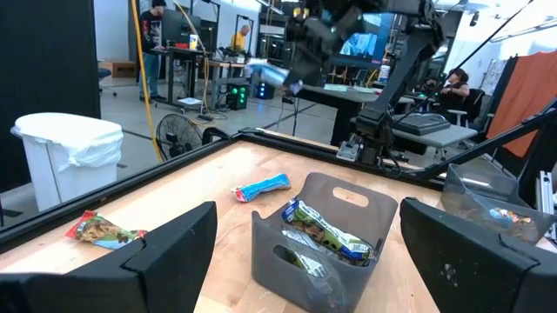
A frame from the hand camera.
Query: What forward distance along the gripper's pointing direction separates the fingertips from the grey tray @ (329, 294) (m)? Return JSON.
Result: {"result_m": 0.123}
Query: Seen from my wrist camera, is the grey tray @ (329, 294) above or below my line, and how far (m)? Return JSON. Count down as positive.
Result: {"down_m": 0.168}
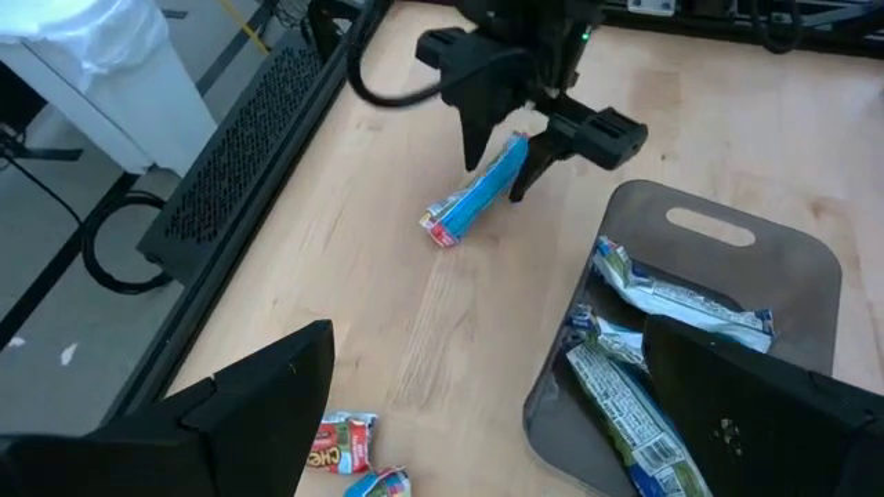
Query: What forward distance along the gripper's pointing direction separates the fingertips from the tray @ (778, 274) (m)? Return JSON.
Result: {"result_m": 0.177}
